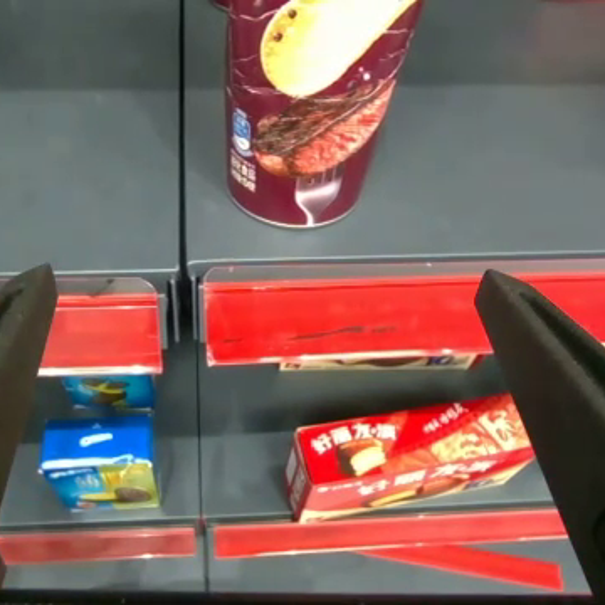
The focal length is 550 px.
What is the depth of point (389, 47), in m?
0.182
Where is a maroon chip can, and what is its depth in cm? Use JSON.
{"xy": [313, 49], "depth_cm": 17.8}
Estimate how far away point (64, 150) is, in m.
0.286
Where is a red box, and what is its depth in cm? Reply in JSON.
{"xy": [373, 462], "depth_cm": 46.3}
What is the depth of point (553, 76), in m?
0.308
